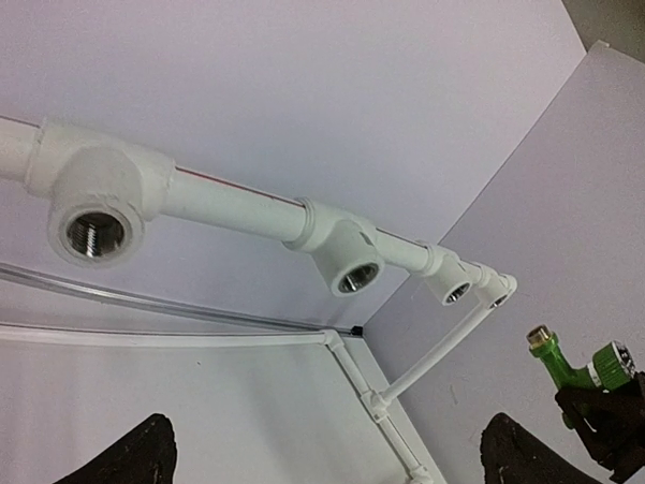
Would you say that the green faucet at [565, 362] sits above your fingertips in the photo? yes
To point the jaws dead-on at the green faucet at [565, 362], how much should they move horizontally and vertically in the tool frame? 20 cm to the right, 11 cm down
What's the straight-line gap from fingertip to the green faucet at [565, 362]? 26 cm
